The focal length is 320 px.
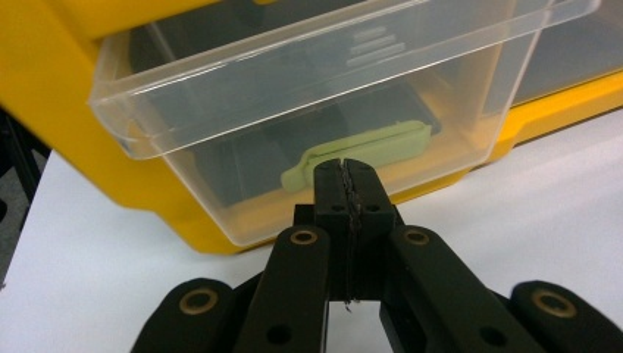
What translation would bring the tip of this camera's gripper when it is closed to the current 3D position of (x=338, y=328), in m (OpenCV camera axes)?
(0.001, 0.052, 0.012)

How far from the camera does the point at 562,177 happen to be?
150mm

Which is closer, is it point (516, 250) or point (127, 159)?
point (127, 159)

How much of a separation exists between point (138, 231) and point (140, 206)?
0.244 ft

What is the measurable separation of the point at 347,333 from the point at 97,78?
0.12 m

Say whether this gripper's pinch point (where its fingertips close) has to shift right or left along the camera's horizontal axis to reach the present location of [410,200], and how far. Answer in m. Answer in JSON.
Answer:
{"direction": "right", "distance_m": 0.038}

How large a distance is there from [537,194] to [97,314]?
210mm

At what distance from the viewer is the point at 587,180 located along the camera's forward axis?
147mm

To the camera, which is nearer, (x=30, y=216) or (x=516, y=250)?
(x=516, y=250)

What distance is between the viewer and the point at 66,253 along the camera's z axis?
17.0 centimetres

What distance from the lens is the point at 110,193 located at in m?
0.10

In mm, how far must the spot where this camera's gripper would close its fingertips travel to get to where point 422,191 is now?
58

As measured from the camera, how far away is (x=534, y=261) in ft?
0.42

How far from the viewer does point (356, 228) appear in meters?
0.08

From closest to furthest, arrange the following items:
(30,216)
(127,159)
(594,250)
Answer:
1. (127,159)
2. (594,250)
3. (30,216)

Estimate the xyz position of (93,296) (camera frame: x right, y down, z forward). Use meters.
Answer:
(-0.105, 0.057, 0.152)

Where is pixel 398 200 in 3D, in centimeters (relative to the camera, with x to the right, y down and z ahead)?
(4.2, 1.1, 15.3)

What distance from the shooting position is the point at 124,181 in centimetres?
9.9

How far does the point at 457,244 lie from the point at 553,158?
71mm

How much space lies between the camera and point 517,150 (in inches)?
6.39

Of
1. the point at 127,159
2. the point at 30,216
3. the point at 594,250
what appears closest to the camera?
the point at 127,159

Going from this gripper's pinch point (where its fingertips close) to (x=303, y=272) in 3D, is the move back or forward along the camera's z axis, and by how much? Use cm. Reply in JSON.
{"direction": "back", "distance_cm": 5.2}

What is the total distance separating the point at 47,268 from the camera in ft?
0.55

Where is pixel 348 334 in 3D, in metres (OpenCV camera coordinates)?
(0.014, 0.061, 0.124)

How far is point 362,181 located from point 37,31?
0.267ft

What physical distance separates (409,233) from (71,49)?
86 millimetres

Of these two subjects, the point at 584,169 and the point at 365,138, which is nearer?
the point at 365,138
